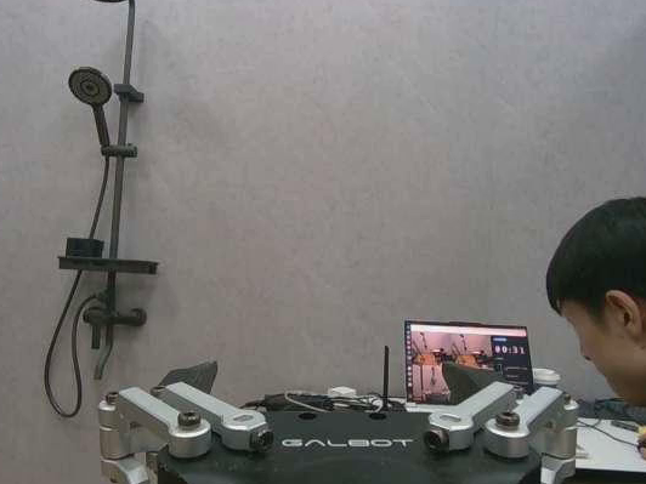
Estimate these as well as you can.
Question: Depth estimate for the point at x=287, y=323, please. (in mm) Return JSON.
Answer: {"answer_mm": 1505}

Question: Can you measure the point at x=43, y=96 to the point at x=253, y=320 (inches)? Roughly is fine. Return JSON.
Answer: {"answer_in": 40}

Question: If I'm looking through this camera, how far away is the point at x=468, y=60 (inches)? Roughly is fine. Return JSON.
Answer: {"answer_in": 62}

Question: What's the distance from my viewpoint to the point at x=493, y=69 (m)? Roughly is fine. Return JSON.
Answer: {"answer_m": 1.56}

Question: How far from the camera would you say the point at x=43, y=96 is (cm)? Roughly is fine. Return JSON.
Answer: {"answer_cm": 156}

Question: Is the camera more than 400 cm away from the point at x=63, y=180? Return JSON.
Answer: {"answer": false}

